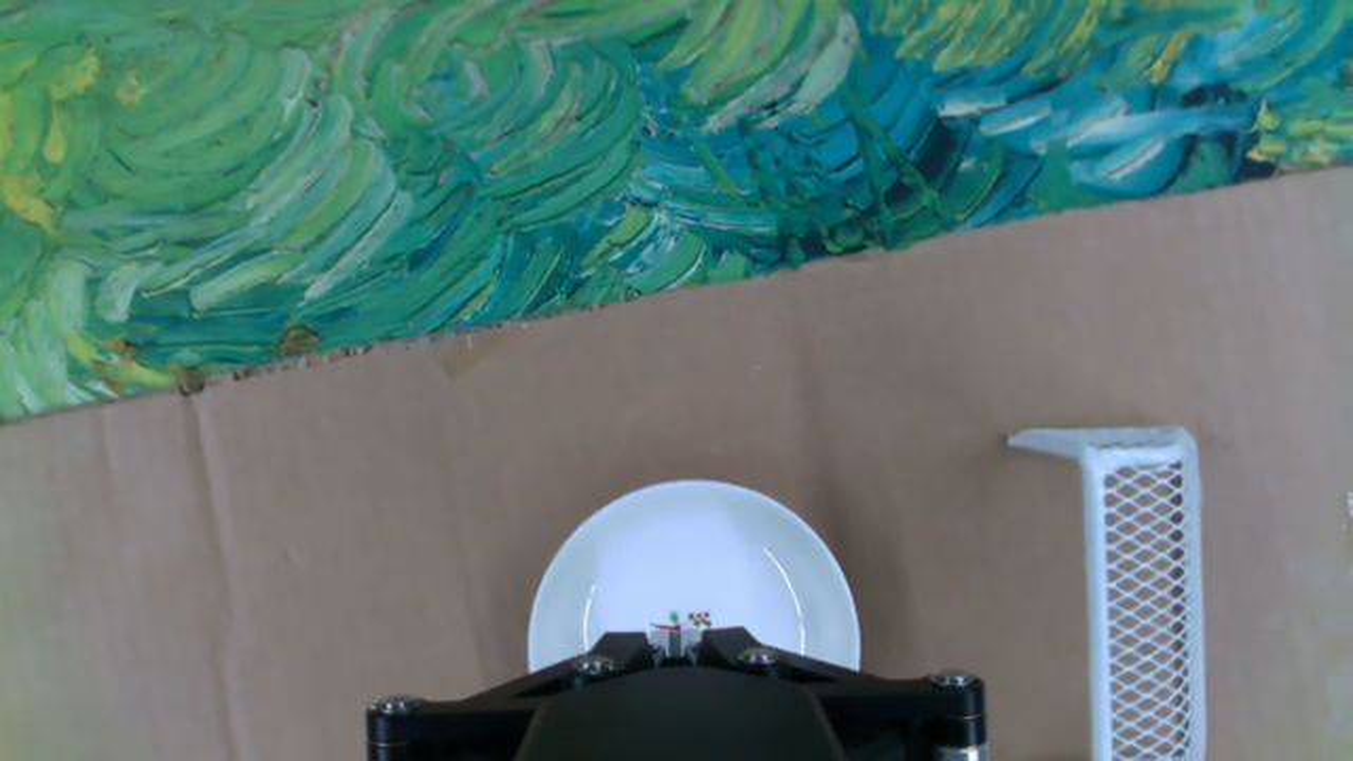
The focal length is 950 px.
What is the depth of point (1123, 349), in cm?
31.6
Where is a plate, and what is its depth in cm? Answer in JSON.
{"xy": [692, 559], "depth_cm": 30.5}
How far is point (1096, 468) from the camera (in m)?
0.249
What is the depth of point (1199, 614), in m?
0.311
